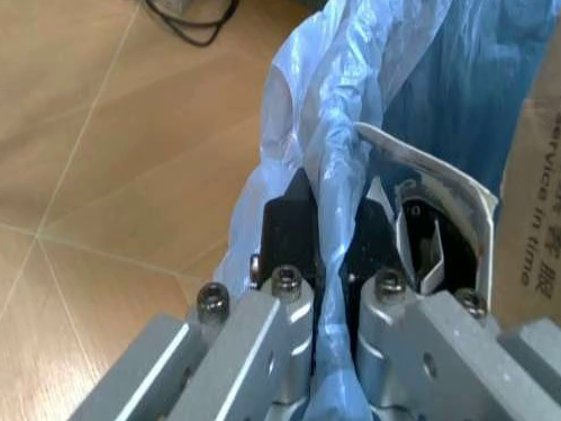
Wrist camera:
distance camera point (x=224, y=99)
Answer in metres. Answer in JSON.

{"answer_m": 0.702}

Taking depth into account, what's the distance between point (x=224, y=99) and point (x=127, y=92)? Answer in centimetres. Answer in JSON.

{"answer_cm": 17.4}

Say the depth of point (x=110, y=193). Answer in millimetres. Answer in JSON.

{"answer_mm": 568}

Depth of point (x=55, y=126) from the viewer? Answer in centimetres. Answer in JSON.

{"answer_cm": 58.6}

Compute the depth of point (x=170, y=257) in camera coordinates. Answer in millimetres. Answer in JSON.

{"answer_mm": 555}

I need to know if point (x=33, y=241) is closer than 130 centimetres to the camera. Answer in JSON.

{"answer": true}

